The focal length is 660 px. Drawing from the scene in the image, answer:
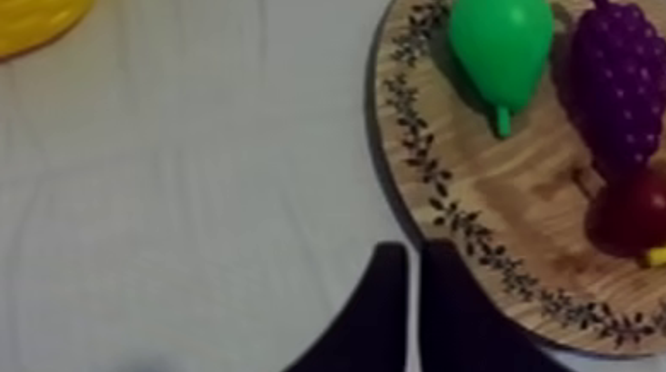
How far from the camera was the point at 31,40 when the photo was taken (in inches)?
15.14

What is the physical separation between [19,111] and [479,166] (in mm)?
299

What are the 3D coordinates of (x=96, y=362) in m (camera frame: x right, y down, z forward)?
(-0.132, 0.098, 0.341)

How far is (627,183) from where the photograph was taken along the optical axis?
0.389 m

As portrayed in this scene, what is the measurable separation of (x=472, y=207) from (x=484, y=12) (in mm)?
121

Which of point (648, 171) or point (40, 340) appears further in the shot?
point (648, 171)

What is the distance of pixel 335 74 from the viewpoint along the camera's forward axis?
1.409 ft

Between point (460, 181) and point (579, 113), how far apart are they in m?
0.101

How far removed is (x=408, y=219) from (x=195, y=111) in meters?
0.148

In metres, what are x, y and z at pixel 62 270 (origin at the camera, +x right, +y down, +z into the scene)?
(-0.157, 0.050, 0.358)

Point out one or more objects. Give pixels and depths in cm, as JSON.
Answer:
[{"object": "small red fruit", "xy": [637, 210], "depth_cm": 37.4}, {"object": "green pear", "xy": [501, 34], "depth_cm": 38.8}, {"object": "round wooden board", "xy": [509, 229], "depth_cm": 39.8}]

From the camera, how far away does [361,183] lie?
40.1 cm

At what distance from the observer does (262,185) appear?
393 mm

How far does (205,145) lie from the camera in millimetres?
399

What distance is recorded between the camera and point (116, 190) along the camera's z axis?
0.381 m

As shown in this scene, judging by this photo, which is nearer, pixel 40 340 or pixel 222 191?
pixel 40 340

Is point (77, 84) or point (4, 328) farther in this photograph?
point (77, 84)

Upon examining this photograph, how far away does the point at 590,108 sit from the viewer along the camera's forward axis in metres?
0.410
